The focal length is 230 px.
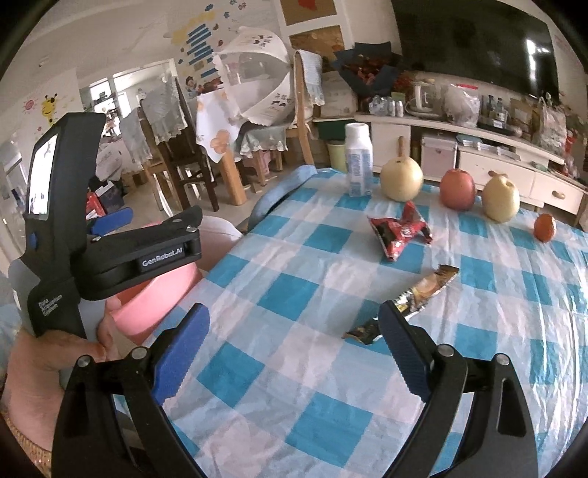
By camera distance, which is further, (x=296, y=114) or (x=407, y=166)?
(x=296, y=114)

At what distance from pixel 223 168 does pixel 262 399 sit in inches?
53.41

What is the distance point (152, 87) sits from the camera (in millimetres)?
3229

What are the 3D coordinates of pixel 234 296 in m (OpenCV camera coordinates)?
(-0.077, 0.066, 0.270)

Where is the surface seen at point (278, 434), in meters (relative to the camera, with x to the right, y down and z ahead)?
(-0.014, 0.159, 0.139)

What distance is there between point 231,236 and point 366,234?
0.222 meters

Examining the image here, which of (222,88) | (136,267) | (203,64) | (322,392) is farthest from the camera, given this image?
(203,64)

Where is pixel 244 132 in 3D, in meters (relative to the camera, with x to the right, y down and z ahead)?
(-0.340, -0.734, 1.349)

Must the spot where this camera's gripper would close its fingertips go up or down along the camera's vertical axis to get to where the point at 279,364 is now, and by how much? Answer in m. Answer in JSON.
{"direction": "down", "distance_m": 0.079}

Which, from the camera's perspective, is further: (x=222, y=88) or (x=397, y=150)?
(x=397, y=150)

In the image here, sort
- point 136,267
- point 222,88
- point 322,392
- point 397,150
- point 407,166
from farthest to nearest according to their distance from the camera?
point 397,150
point 222,88
point 407,166
point 322,392
point 136,267

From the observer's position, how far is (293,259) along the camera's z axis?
0.306 m

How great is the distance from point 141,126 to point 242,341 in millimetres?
1614

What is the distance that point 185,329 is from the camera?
8.4 centimetres

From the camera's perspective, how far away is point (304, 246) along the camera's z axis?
32.4cm

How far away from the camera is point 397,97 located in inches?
42.05

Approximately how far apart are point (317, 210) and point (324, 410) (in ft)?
1.026

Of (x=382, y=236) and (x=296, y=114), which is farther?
(x=296, y=114)

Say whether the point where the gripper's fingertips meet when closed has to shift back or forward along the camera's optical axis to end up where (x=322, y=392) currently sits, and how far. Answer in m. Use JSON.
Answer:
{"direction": "forward", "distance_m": 0.036}

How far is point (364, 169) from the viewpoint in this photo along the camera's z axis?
368 mm

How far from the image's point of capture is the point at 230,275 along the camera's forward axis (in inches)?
11.87

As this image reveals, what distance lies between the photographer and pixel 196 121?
103.8 centimetres

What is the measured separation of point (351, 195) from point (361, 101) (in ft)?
3.773

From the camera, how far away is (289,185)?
1.568 feet

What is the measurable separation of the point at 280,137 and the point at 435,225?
1.218m

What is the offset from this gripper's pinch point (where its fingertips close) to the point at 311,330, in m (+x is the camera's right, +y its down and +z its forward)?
(0.015, 0.051, 0.089)

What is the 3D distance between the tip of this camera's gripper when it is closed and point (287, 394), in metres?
0.105
